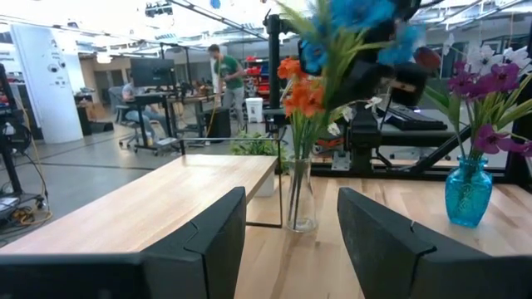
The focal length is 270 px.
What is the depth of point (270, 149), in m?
0.62
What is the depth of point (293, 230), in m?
0.51
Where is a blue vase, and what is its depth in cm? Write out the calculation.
Position in the image: (468, 183)
Opposite edges: (469, 159), (469, 227)
Apparent size = 227 − 159 = 68 px
True size ≈ 13.2 cm
Depth = focal length × true size ÷ apparent size = 270 × 13.2 ÷ 68 = 52.4 cm
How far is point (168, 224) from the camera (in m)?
0.28
